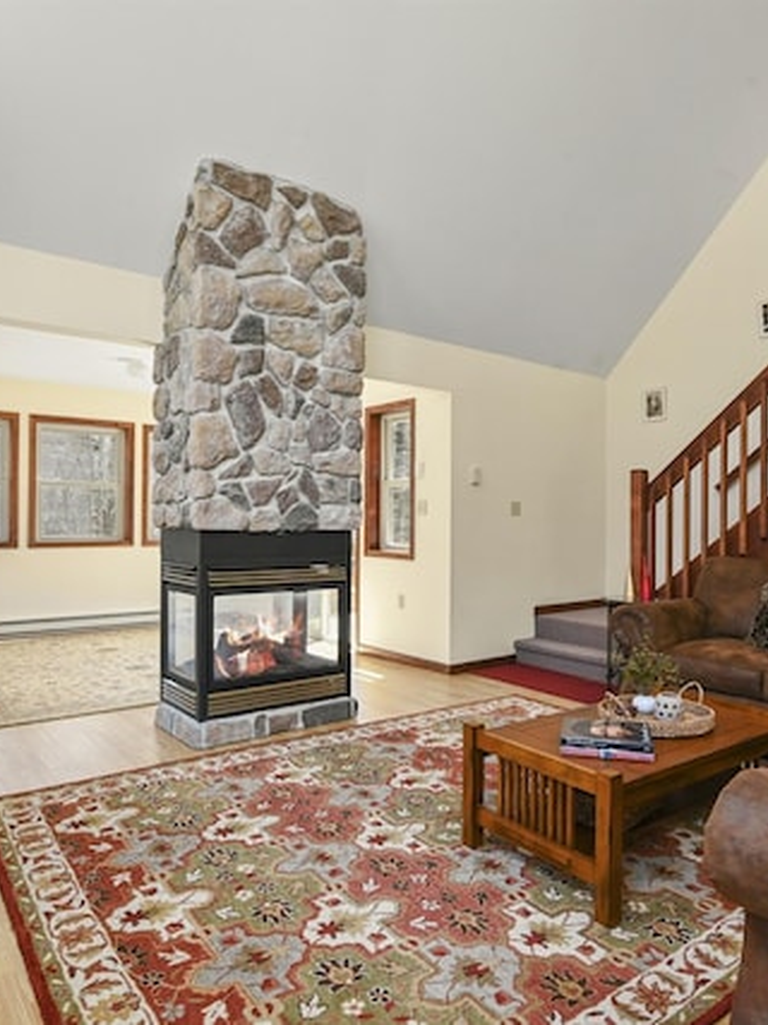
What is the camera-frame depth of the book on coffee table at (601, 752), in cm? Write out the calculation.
Edge pixels: (559, 750), (654, 757)
Real size across the line of sight ≈ 30.0 cm
Size in pixels = √((654 - 559)² + (757 - 750)²) = 95 px
Focal length ≈ 740 px
Depth = focal length × real size / size in pixels = 740 × 30.0 / 95 = 233.7 cm
